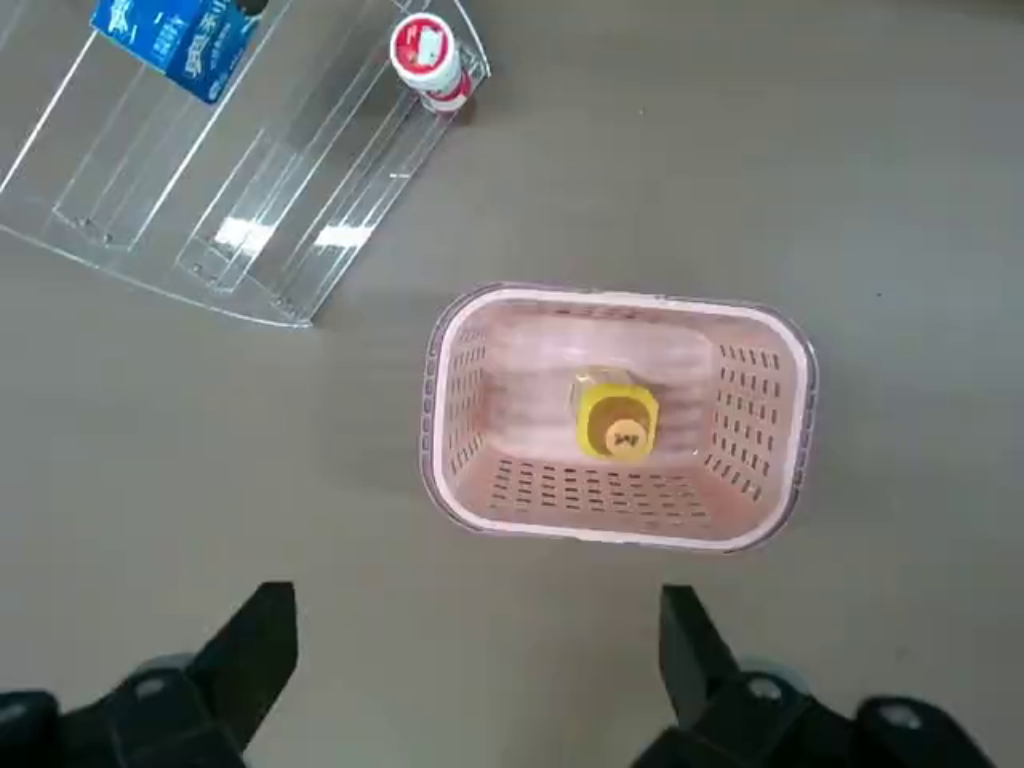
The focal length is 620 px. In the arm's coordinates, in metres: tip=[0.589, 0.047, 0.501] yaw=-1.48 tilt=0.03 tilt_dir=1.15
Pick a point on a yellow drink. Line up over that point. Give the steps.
Yellow drink: pixel (616, 423)
Where the gripper would land: (526, 387)
Gap right in the picture ≈ 0.067 m
Gap up in the picture ≈ -0.002 m
Picture right, in the arm's axes = (cos(yaw), sin(yaw)) = (cos(-1.48), sin(-1.48)) = (0.091, -0.996)
Picture up, in the arm's axes = (-sin(yaw), cos(yaw)) = (0.996, 0.091)
Move = gap right × picture right + gap up × picture up = 0.067 × (0.091, -0.996) + (-0.002) × (0.996, 0.091) = (0.004, -0.067) m
Goal = tip + move = (0.589, 0.047) + (0.004, -0.067) = (0.593, -0.020) m
Distance to move = √(0.004² + (-0.067)²) = 0.067 m
Lined up before the move (within 0.02 m)? 0.067 ≥ 0.02, so no
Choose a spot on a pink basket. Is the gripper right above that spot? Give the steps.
Pink basket: pixel (608, 509)
Where the gripper would land: (526, 387)
Gap right in the picture ≈ 0.074 m
Gap up in the picture ≈ -0.098 m
Picture right, in the arm's axes = (cos(yaw), sin(yaw)) = (cos(-1.48), sin(-1.48)) = (0.091, -0.996)
Picture up, in the arm's axes = (-sin(yaw), cos(yaw)) = (0.996, 0.091)
Move = gap right × picture right + gap up × picture up = 0.074 × (0.091, -0.996) + (-0.098) × (0.996, 0.091) = (-0.091, -0.083) m
Goal = tip + move = (0.589, 0.047) + (-0.091, -0.083) = (0.498, -0.036) m
Distance to move = √((-0.091)² + (-0.083)²) = 0.123 m
Lined up (within 0.02 m)? 0.123 ≥ 0.02, so no
